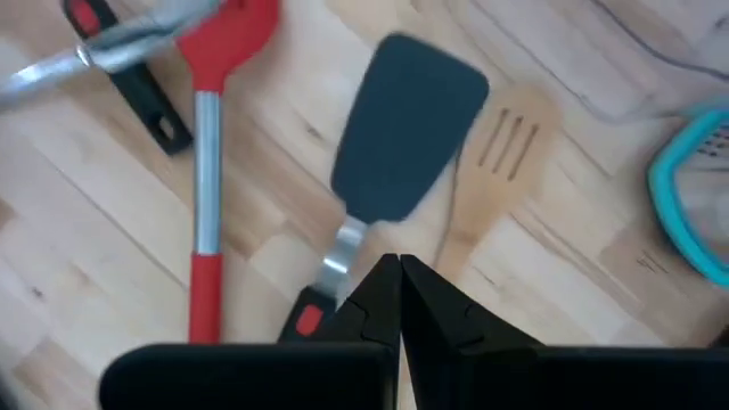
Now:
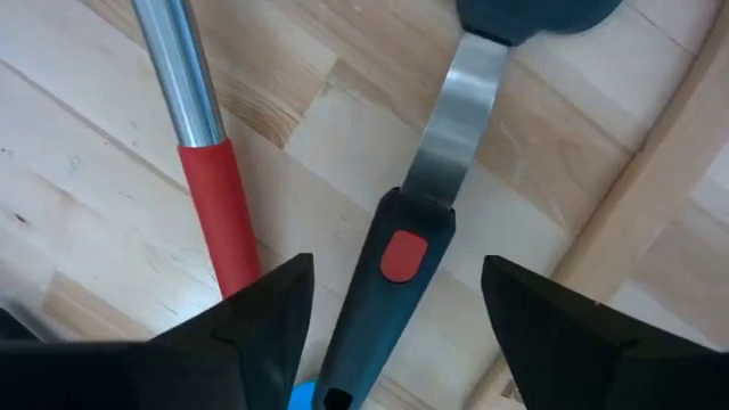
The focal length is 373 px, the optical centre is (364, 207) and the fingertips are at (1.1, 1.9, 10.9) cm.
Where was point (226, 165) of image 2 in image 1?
[216, 267]
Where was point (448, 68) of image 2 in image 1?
[339, 229]
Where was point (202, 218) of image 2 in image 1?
[193, 296]
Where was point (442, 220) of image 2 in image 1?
[330, 301]
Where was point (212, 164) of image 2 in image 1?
[209, 265]
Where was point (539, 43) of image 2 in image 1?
[381, 224]
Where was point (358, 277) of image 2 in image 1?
[283, 333]
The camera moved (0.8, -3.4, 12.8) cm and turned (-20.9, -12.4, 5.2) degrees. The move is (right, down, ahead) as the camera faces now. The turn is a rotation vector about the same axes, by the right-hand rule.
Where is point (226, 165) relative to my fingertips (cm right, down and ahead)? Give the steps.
Same point in image 1: (216, 267)
Lens distortion: small
Corrected for the turn = (216, 267) rotated by (20.9, 12.4, -5.2) degrees = (303, 139)
Shift in x = 303 − 226 = 77 px
Pixels from centre = 303 − 364 = -61 px
Depth = (focal length × move right − pixels from centre × move ahead) ÷ shift = (373 × 0.8 − (-61) × 12.8) ÷ 77 = (298.4 − (-780.8)) ÷ 77 = 1079.2 ÷ 77 = 14.0 cm
Right of the camera = (x − centre x) × depth ÷ focal length = (226 − 364) × 14.0 ÷ 373 = -5.2 cm
Down from the camera = (y − centre y) × depth ÷ focal length = (165 − 207) × 14.0 ÷ 373 = -1.6 cm
From the fingertips = (right, down, depth) − fingertips = (-5.2, -1.6, 14.0) − (1.1, 1.9, 10.9) = (-6.3, -3.5, 3.1) cm
Between the fingers? no
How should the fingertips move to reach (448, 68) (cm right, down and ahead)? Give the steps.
Same point in image 1: (339, 229)
Lens distortion: small
Corrected for the turn = (339, 229) rotated by (20.9, 12.4, -5.2) degrees = (417, 87)
Shift in x = 417 − 448 = -31 px
Pixels from centre = 417 − 364 = 53 px
Depth = (focal length × move right − pixels from centre × move ahead) ÷ shift = (373 × 0.8 − 53 × 12.8) ÷ (-31) = (298.4 − 678.4) ÷ (-31) = -380 ÷ (-31) = 12.3 cm
Right of the camera = (x − centre x) × depth ÷ focal length = (448 − 364) × 12.3 ÷ 373 = 2.8 cm
Down from the camera = (y − centre y) × depth ÷ focal length = (68 − 207) × 12.3 ÷ 373 = -4.6 cm
From the fingertips = (right, down, depth) − fingertips = (2.8, -4.6, 12.3) − (1.1, 1.9, 10.9) = (1.7, -6.5, 1.4) cm
Between the fingers? no
